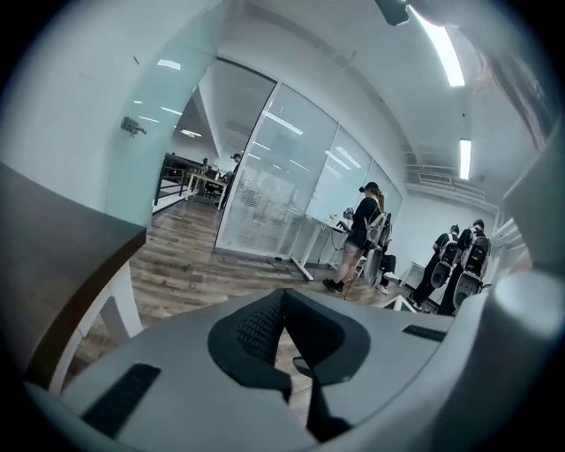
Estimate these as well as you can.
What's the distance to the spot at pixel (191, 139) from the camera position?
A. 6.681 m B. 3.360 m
B. 3.360 m
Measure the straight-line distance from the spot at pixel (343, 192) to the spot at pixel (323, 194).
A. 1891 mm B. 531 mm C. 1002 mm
B. 531 mm
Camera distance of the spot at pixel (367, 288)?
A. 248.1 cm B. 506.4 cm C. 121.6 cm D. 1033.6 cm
A. 248.1 cm
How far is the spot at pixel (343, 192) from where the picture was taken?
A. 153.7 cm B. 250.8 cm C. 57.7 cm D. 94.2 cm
B. 250.8 cm
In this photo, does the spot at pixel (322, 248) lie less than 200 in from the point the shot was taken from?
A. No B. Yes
B. Yes
